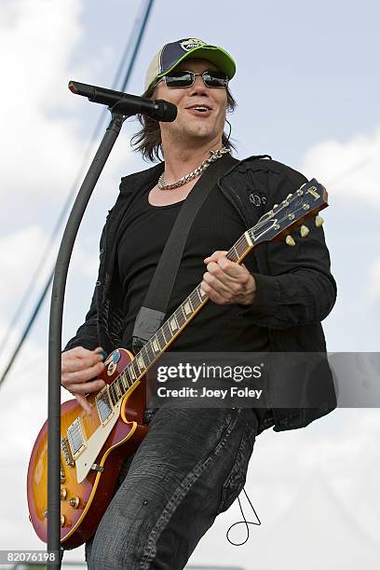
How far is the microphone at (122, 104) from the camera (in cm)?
414.9
